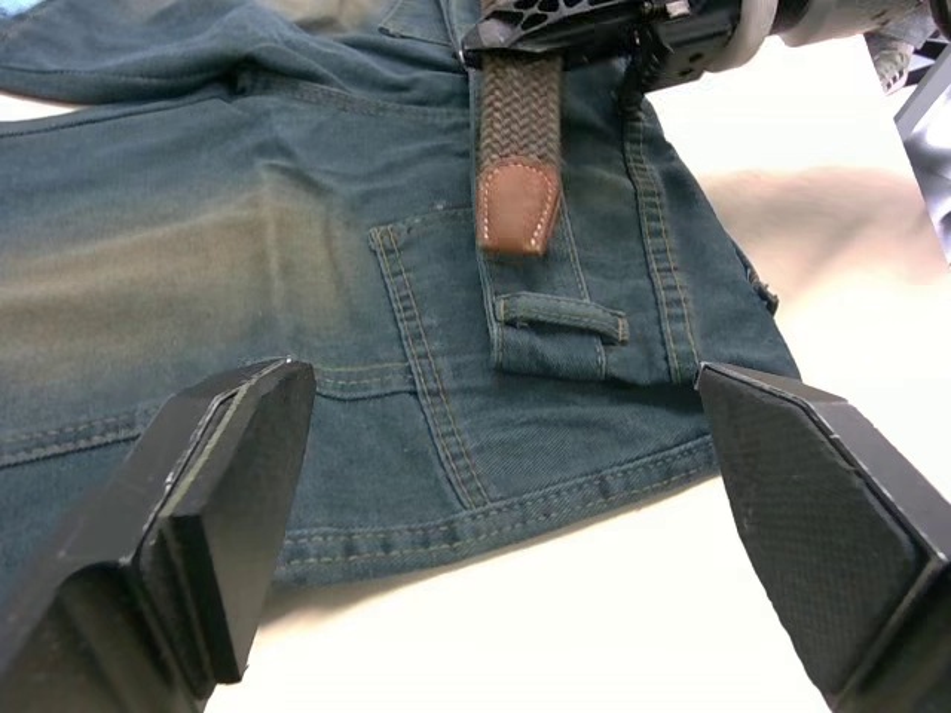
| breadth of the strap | 3 cm |
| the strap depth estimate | 21 cm |
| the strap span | 7 cm |
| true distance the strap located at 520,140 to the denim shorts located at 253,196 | 12 cm |
